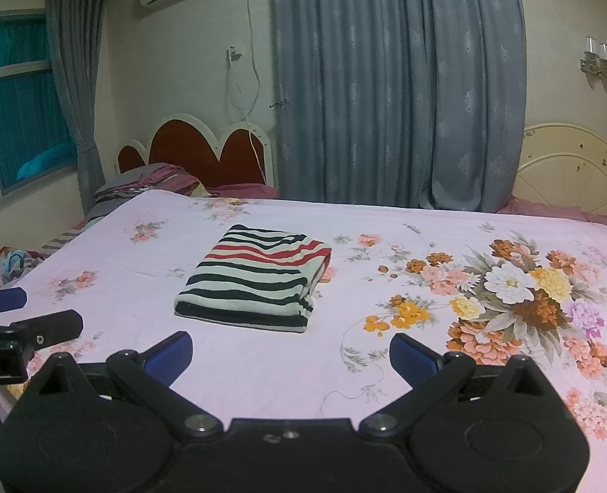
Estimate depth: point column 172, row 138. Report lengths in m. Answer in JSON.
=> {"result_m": 2.05}
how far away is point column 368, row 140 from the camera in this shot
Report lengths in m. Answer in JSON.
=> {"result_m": 1.75}
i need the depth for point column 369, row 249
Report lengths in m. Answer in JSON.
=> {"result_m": 0.66}
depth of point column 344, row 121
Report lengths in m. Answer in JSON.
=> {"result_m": 1.73}
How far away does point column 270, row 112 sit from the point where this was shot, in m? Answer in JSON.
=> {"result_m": 1.87}
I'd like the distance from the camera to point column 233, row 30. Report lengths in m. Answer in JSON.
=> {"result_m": 1.67}
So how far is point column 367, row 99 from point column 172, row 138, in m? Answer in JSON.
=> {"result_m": 1.42}
